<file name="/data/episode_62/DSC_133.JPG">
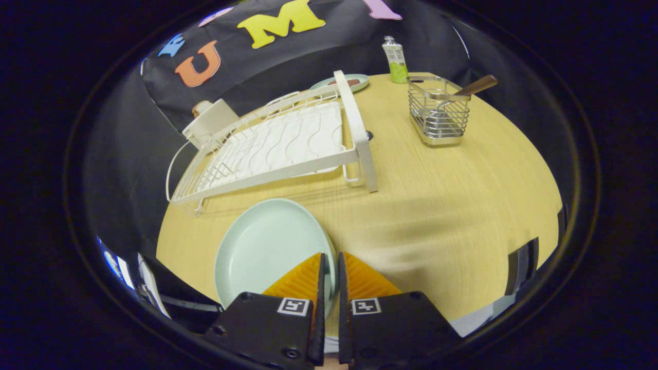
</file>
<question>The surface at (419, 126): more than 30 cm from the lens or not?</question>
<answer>no</answer>
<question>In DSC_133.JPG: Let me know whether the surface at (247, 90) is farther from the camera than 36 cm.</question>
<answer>yes</answer>
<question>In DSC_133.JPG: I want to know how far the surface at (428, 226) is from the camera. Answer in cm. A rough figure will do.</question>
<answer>15</answer>
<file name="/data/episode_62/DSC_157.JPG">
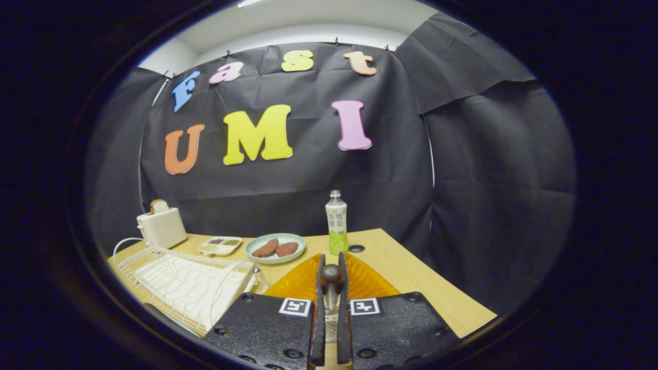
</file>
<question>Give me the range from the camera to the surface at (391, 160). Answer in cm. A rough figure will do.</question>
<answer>76</answer>
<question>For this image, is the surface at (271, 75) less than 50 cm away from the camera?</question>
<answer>no</answer>
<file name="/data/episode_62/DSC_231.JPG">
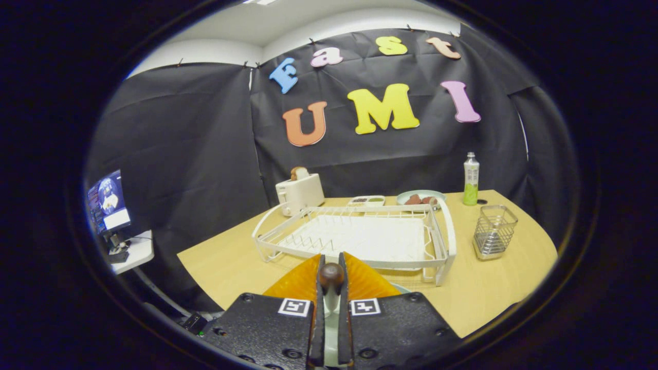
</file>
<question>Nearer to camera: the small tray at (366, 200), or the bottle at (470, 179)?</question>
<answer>bottle</answer>
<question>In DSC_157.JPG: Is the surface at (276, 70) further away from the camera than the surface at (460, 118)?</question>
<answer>yes</answer>
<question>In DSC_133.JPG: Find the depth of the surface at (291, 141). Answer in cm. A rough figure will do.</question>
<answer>30</answer>
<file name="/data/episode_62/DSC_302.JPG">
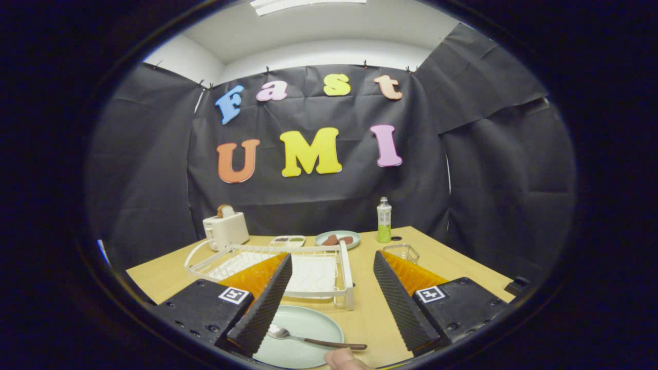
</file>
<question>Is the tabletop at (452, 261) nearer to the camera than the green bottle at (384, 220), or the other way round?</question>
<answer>tabletop</answer>
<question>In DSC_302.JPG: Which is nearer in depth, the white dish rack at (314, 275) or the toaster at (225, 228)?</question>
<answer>white dish rack</answer>
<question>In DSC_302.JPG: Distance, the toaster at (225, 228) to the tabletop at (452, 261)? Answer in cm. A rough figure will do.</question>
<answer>84</answer>
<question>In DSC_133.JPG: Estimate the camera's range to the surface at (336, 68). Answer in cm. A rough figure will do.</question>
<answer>53</answer>
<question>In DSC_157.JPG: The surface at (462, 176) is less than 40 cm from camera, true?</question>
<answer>no</answer>
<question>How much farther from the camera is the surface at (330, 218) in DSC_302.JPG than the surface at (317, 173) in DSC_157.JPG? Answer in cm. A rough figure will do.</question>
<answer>20</answer>
